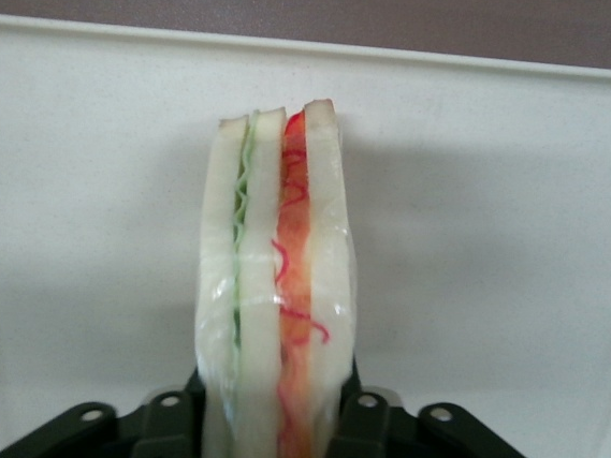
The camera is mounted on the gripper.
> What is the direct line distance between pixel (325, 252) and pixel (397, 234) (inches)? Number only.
3.3
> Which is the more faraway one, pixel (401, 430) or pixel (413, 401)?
pixel (413, 401)
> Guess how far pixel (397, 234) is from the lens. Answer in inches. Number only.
7.9
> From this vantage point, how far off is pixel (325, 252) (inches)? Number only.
4.9
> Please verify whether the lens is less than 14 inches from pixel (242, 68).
yes
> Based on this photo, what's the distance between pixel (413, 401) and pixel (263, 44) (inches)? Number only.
7.8
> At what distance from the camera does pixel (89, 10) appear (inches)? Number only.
6.7
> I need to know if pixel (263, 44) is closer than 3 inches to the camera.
no
